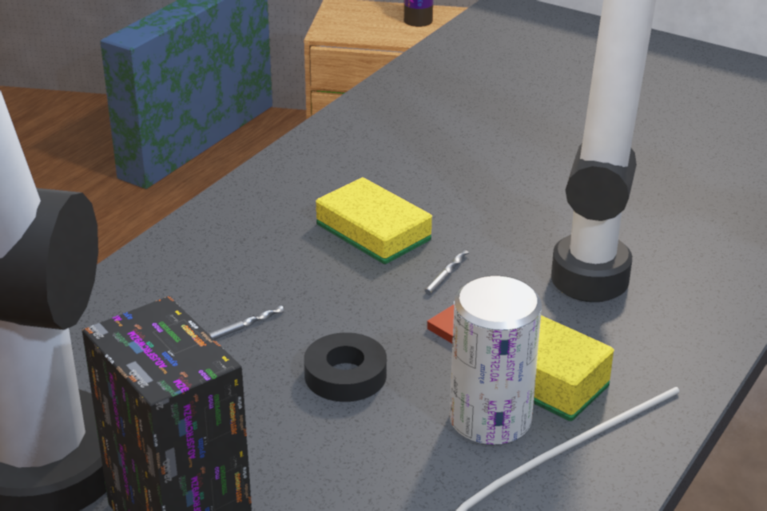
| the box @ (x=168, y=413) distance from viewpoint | 0.850 m |
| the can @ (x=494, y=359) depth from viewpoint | 0.997 m |
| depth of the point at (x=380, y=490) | 1.008 m |
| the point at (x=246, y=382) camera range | 1.113 m |
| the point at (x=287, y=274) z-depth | 1.245 m |
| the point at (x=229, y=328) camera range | 1.165 m |
